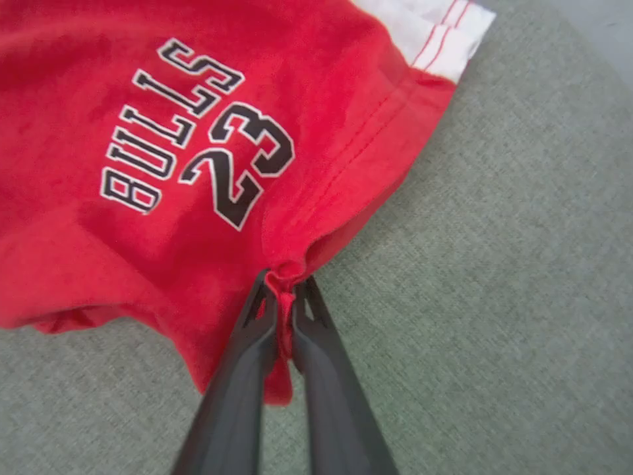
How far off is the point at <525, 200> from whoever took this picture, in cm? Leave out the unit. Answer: 14.2
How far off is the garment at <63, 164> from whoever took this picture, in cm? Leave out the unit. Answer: 11.1
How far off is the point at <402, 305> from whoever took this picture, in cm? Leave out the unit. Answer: 12.6
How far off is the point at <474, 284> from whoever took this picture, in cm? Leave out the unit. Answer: 13.3
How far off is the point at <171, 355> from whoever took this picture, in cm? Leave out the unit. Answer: 11.0
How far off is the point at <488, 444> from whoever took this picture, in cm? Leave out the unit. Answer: 12.9
